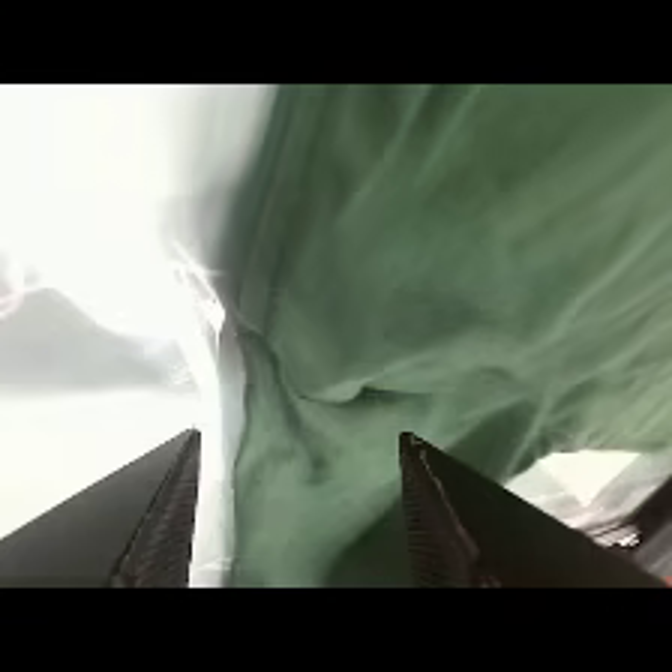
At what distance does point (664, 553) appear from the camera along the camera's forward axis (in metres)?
0.786

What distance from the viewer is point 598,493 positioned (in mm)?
581

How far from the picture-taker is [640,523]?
77.9cm

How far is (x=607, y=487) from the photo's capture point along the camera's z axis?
58.4cm
